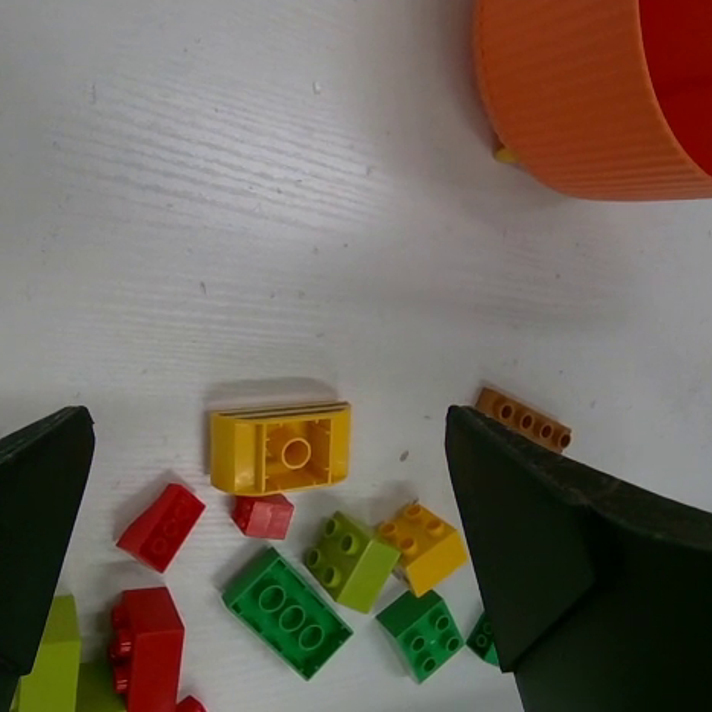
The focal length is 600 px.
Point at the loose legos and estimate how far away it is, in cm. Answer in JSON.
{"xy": [284, 598], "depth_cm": 26.8}
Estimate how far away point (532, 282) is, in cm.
30.8
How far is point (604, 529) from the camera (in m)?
0.08
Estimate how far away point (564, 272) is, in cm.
31.6
